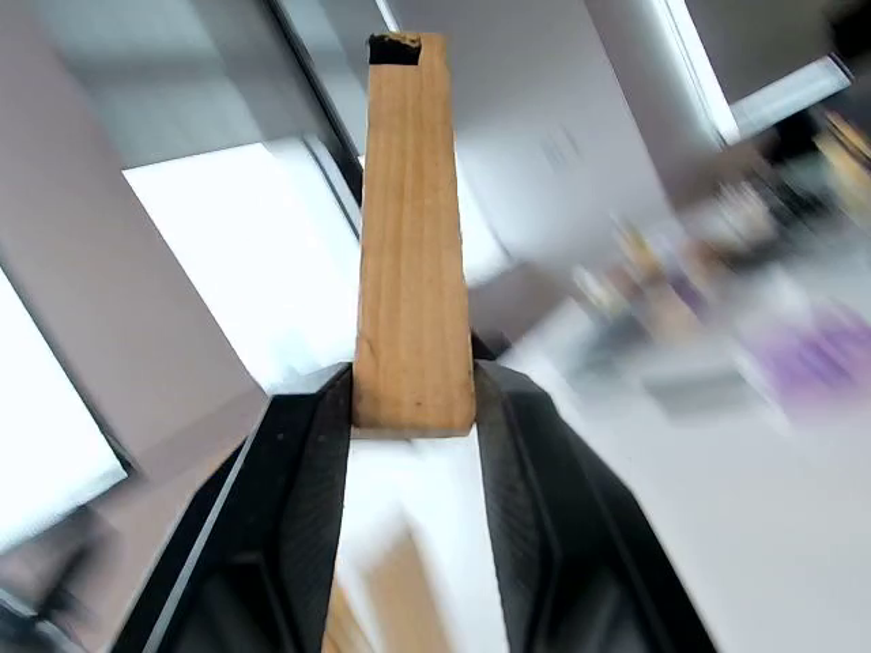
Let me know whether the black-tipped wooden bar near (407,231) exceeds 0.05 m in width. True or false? false
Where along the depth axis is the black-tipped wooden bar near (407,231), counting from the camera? ~11.6 cm
